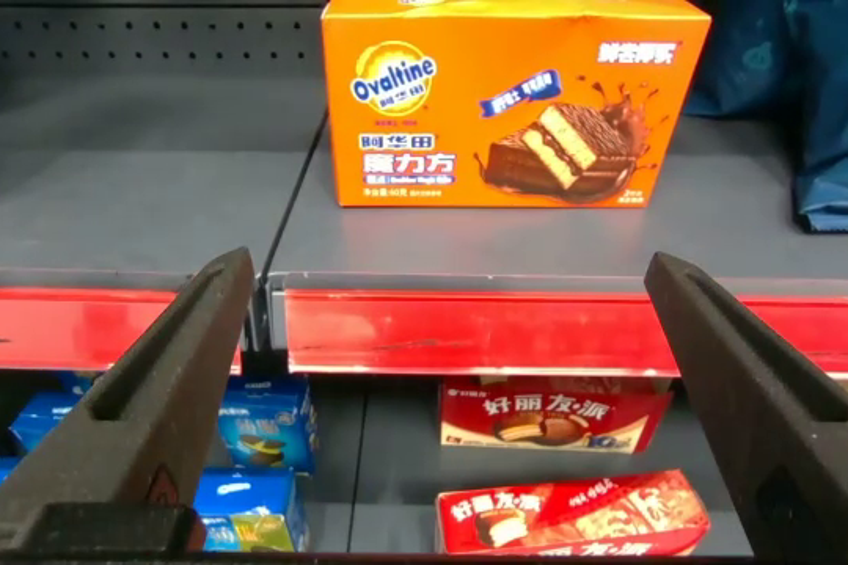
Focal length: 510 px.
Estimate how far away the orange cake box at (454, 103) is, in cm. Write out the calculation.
Actual size ≈ 17.1 cm
Edge pixels: (328, 103), (682, 103)
Apparent size = 682 - 328 = 354 px
Distance = focal length · actual size / apparent size = 510 · 17.1 / 354 = 24.6 cm
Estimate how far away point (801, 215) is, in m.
0.265
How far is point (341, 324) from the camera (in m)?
0.236
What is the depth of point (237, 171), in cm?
32.3
